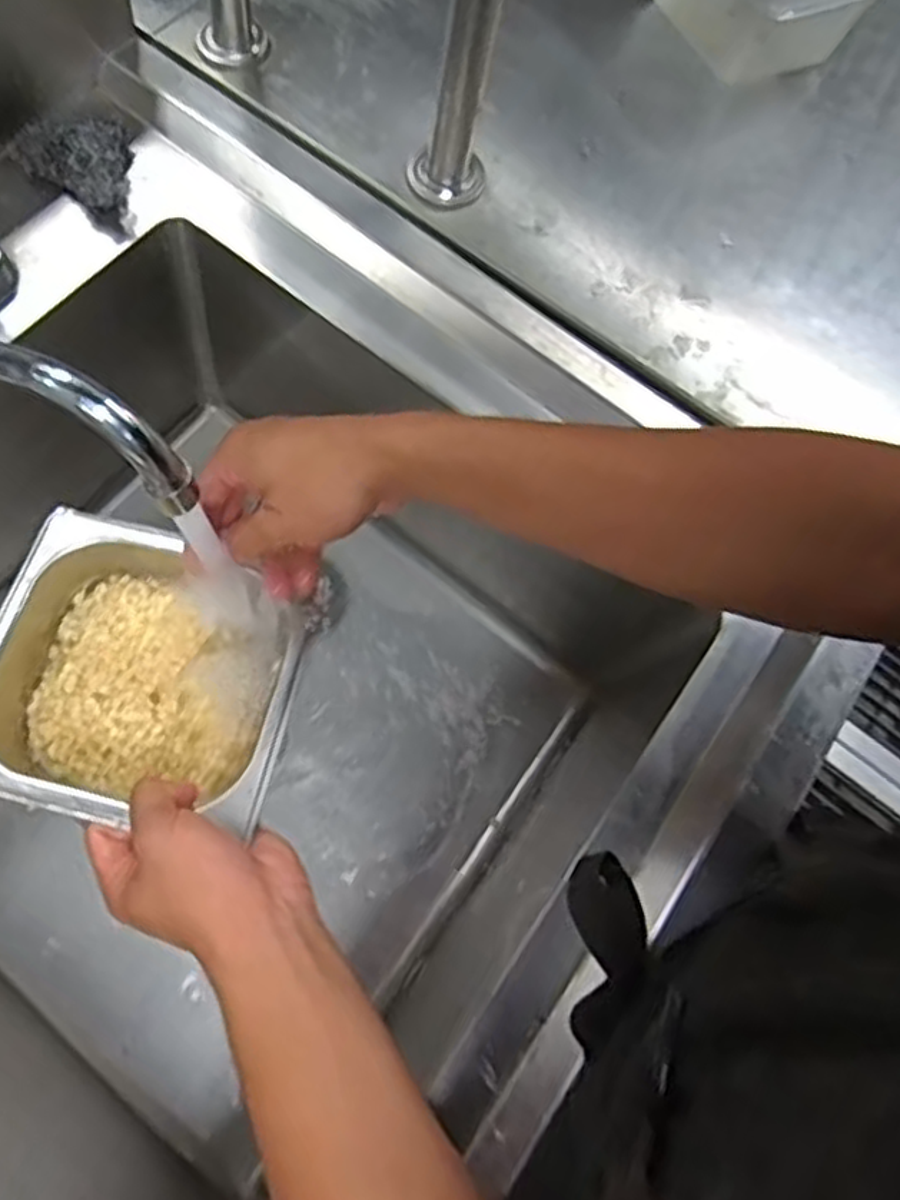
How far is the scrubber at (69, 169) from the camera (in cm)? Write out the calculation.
Endpoints: (108, 115), (108, 232)
True size: about 9.1 cm
Apparent size = 232 - 115 = 117 px
Focal length: about 880 px
Distance = focal length * true size / apparent size = 880 * 9.1 / 117 = 68.4 cm
